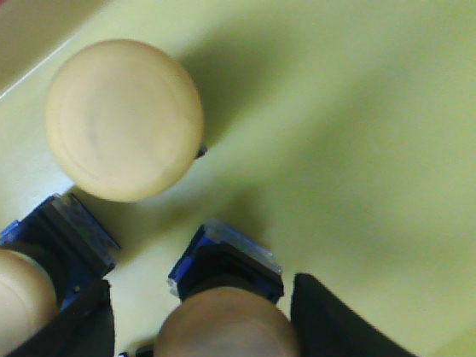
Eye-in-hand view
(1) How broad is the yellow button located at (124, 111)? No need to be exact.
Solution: Approximately 4 cm.
